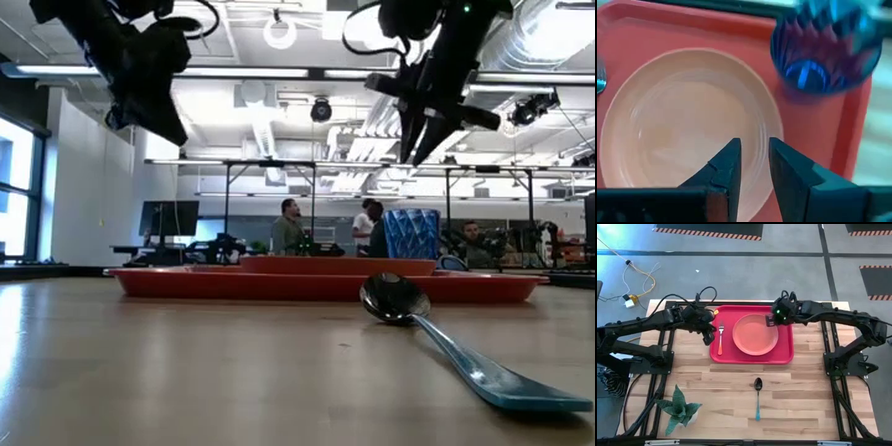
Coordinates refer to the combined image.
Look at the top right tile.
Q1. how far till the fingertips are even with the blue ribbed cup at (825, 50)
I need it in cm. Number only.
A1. 14.4

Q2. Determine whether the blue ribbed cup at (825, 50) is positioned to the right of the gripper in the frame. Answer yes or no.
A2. Yes.

